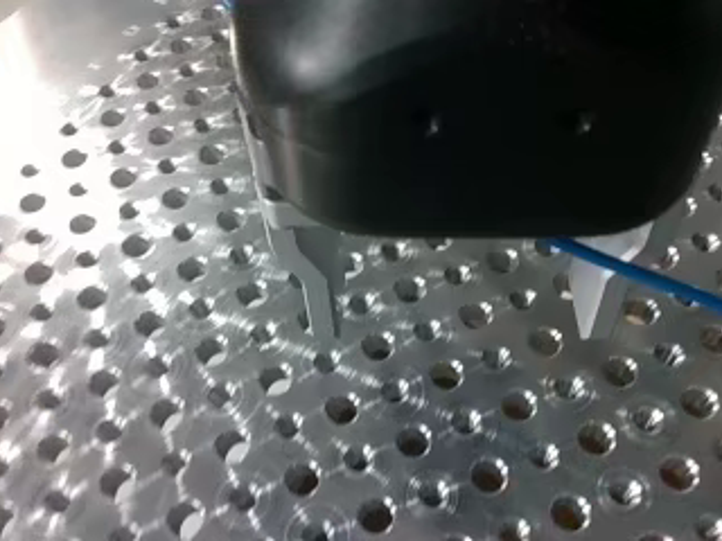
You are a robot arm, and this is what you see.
Which one's nearer, the point at (177, 163) or the point at (174, 512)?
Answer: The point at (174, 512)
Which one's nearer, the point at (612, 391) or the point at (107, 251)?
Answer: The point at (612, 391)
Which one's nearer, the point at (138, 176) or the point at (492, 449)?
Answer: The point at (492, 449)
the depth at the point at (269, 467)?
Answer: 16.9 centimetres
Report the point-to-point distance between the point at (492, 449) and the point at (107, 251).
Answer: 12.7 centimetres
